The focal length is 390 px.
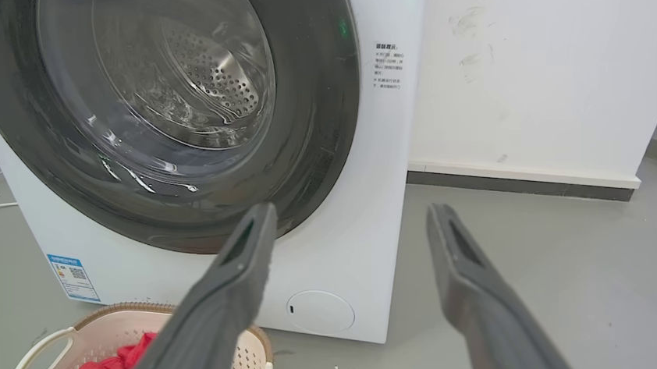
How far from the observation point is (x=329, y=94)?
0.392 metres

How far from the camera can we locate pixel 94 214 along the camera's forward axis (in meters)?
0.559

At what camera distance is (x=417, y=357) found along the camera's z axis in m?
0.662

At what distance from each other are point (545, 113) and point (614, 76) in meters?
0.176

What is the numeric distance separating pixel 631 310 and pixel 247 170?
2.639 feet

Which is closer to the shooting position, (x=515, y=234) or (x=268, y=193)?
(x=268, y=193)

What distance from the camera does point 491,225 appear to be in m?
0.980

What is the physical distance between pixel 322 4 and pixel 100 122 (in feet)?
1.238

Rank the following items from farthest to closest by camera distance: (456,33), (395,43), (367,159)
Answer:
(456,33) → (367,159) → (395,43)

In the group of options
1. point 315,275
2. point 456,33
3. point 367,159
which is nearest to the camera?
point 367,159

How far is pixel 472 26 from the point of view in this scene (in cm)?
90.3

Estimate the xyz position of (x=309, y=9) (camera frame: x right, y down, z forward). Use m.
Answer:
(-0.018, -0.161, 0.358)

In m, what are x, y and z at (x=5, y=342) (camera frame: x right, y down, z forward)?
(-0.590, 0.290, 0.696)

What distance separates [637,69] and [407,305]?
80.1 centimetres

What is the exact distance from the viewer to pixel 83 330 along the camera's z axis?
0.547 m

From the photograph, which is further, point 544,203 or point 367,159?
point 544,203

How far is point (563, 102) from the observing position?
95.4 centimetres

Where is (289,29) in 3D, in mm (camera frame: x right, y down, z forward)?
(-39, -151, 380)

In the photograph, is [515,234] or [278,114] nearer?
[278,114]

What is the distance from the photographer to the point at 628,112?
94.6 cm

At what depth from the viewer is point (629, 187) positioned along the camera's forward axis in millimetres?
1027

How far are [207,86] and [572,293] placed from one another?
2.648 feet

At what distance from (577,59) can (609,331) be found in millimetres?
621
